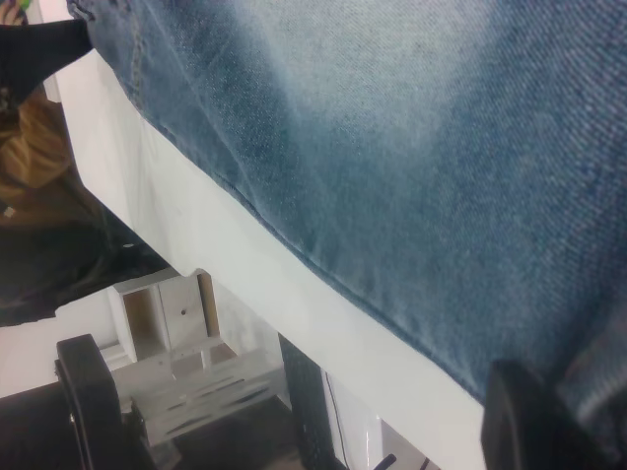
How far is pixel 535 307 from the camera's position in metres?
0.148

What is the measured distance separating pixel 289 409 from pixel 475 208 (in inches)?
49.53

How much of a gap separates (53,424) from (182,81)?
27.1 cm

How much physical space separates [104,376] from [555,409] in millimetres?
396

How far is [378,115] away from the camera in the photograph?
194 millimetres

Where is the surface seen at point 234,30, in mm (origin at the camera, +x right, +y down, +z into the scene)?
(-34, -89, 262)

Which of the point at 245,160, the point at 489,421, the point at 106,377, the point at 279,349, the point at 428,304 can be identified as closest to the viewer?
the point at 489,421

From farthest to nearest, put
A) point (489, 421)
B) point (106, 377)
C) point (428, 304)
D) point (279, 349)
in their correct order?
1. point (279, 349)
2. point (106, 377)
3. point (428, 304)
4. point (489, 421)

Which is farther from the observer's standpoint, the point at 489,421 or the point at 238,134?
the point at 238,134

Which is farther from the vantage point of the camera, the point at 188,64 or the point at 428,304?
the point at 188,64

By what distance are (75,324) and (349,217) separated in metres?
3.586

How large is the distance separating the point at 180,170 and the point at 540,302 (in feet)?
1.041

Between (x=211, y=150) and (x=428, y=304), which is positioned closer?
(x=428, y=304)

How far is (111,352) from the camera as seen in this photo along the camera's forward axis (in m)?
3.569

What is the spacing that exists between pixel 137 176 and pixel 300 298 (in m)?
0.284

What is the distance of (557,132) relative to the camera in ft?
0.455

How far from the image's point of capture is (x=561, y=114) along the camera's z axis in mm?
137

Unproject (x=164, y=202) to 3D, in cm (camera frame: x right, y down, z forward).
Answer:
(-11.9, -2.6, 47.8)

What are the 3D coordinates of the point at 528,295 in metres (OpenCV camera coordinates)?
(0.053, 0.015, 0.150)

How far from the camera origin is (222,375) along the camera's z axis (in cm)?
138.7

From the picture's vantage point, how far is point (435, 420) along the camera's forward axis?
23.0 centimetres

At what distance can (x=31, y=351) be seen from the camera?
3312 millimetres

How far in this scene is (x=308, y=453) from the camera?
4.234 ft
